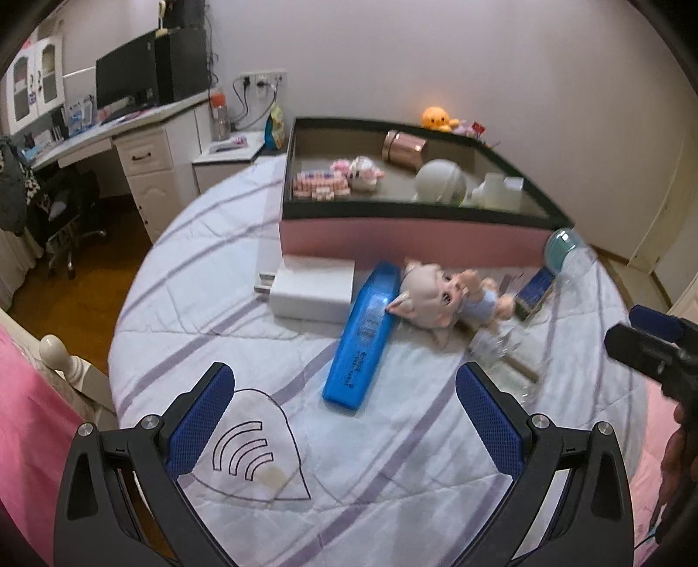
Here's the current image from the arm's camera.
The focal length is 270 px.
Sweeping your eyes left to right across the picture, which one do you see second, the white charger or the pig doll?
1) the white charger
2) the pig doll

2

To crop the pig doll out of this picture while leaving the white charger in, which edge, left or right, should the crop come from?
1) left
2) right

2

